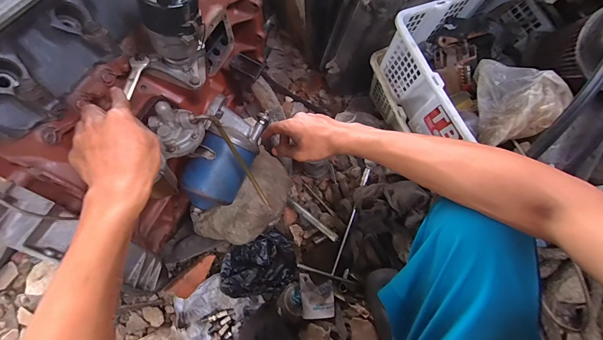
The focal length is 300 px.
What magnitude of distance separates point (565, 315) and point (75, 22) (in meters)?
1.074

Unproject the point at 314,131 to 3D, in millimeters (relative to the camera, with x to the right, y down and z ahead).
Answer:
(19, -56, 434)

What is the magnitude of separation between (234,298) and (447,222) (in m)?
0.541

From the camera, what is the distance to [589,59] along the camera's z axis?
0.496 meters

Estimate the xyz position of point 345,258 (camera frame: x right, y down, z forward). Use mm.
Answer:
(110, 220, 756)

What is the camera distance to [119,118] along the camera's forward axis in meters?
0.316

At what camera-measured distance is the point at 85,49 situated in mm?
392

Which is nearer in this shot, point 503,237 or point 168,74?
point 503,237

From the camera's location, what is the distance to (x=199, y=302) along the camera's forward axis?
0.726m

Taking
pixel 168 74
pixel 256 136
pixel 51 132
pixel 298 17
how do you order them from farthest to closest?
pixel 298 17
pixel 256 136
pixel 168 74
pixel 51 132

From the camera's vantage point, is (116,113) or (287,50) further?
(287,50)

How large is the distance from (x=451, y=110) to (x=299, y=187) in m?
0.444

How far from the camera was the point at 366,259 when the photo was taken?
0.746 meters

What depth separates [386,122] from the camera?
809 millimetres

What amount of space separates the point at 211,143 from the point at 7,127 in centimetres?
26.1

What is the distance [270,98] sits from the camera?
81.5 centimetres

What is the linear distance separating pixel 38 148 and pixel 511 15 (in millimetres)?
932

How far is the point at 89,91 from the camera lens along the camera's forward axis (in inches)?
15.44

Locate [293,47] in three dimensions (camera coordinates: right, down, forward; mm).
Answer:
(-29, -426, 1036)

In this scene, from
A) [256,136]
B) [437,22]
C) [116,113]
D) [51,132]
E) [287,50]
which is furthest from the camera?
[287,50]

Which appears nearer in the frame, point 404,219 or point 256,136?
point 256,136

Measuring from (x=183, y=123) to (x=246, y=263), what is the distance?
0.447 meters

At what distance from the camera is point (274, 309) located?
2.321 ft
